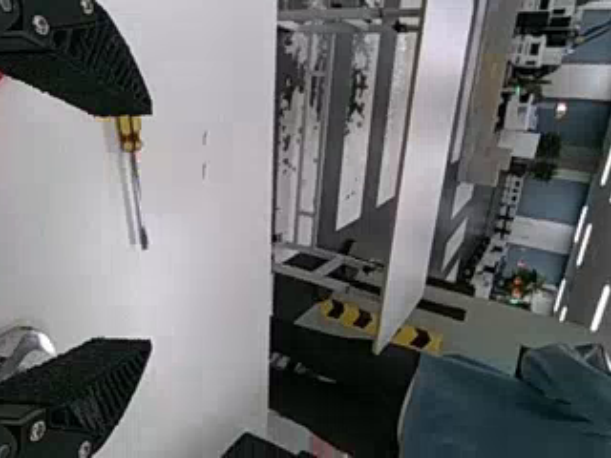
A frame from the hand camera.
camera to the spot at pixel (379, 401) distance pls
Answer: 141 centimeters.
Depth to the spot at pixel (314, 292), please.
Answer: 263 centimeters.
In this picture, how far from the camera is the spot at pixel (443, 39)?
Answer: 125 centimeters.
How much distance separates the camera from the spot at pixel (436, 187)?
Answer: 160 centimeters.
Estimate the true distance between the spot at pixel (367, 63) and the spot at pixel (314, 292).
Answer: 148 centimeters.
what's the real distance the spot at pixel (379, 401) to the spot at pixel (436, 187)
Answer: 81 centimeters.
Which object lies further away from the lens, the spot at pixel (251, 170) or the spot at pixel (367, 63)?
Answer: The spot at pixel (367, 63).
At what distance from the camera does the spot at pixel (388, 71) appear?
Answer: 292 centimeters.
